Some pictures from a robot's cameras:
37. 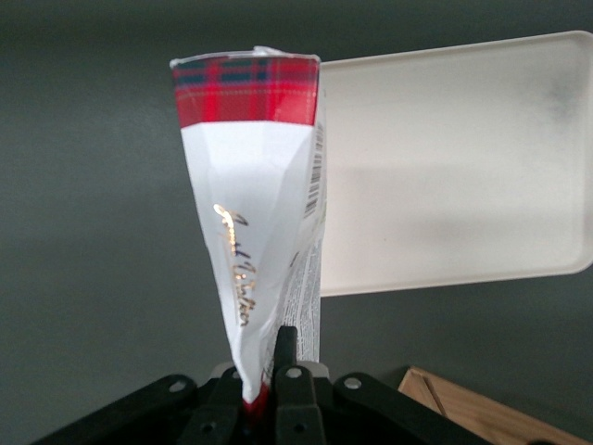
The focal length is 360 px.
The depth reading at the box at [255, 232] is 9.7 centimeters.
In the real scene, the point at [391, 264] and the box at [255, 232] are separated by 35.9 centimeters, point to point.
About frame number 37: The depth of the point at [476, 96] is 39.3 centimeters.
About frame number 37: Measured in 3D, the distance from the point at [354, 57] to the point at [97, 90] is 29.7 centimeters.
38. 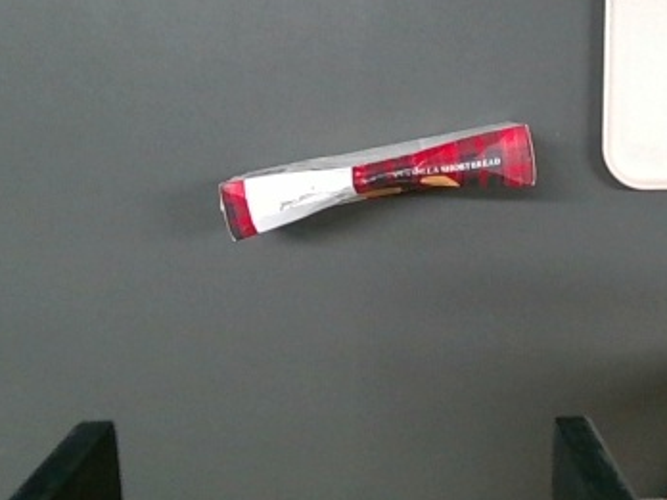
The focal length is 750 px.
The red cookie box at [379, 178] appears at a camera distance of 48.5 centimeters.
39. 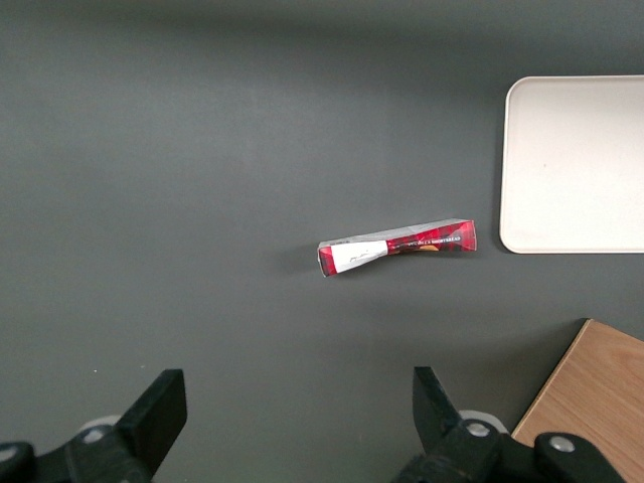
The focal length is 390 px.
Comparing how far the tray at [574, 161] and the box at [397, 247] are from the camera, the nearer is the box.
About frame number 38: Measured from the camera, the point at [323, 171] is 49.6 centimeters away.
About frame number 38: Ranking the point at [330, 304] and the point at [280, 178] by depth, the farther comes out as the point at [330, 304].
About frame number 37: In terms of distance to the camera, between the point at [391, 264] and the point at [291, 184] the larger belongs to the point at [391, 264].
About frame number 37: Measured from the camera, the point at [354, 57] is 39.4 centimeters away.
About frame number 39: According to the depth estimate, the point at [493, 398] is 65.7 centimeters from the camera.
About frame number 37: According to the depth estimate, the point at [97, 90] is 41.5 centimeters from the camera.
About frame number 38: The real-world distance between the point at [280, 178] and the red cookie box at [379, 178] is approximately 6.7 centimeters.
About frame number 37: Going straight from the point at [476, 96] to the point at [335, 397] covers 39.2 centimeters.
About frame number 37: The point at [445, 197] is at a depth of 41.4 centimeters.
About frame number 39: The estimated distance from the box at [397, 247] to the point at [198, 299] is 34.7 centimeters.
